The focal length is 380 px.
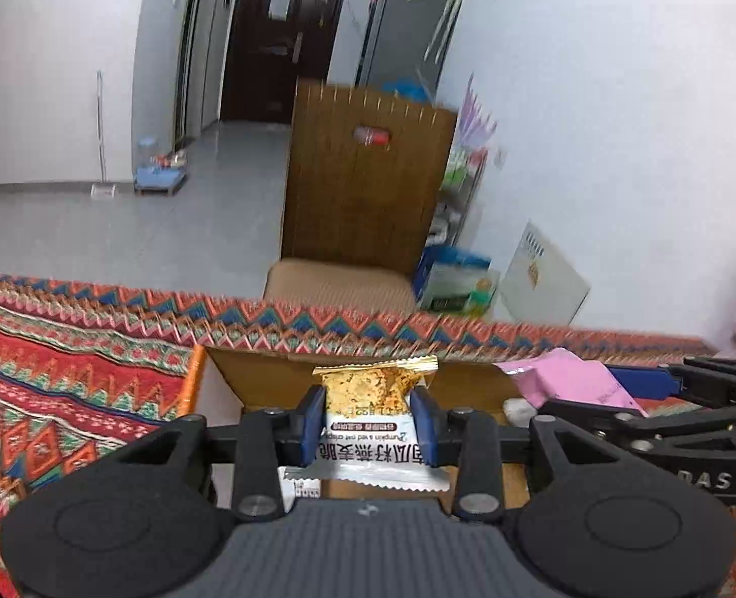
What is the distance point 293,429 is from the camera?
99 mm

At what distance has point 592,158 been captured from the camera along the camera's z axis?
95.4 centimetres

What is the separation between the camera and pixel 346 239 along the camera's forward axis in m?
0.937

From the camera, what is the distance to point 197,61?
2.715 m

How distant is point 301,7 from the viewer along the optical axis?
3.138 m

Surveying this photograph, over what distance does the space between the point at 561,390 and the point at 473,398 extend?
0.133m

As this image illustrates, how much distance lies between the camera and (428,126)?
33.01 inches

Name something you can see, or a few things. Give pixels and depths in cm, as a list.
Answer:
- open cardboard box [251,375]: 24.3 cm
- wooden cabinet [368,186]: 87.6 cm
- pink packet [566,380]: 16.5 cm
- brown chair [342,283]: 89.8 cm

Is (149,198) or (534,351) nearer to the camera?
(534,351)

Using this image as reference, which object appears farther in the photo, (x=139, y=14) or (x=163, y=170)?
(x=163, y=170)

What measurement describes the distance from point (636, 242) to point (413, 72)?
208.7 cm

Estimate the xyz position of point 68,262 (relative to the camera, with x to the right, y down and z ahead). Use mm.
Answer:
(-1454, -179, 1419)

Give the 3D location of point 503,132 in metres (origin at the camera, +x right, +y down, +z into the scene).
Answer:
(0.596, -0.736, 1.492)

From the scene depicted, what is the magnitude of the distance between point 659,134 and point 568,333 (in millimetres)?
706

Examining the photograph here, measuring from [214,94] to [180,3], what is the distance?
5.167 feet

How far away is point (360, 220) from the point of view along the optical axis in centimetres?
91.7

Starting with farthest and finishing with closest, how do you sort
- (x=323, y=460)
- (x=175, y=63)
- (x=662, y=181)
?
(x=175, y=63)
(x=662, y=181)
(x=323, y=460)

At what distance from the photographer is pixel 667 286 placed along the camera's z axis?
0.684m
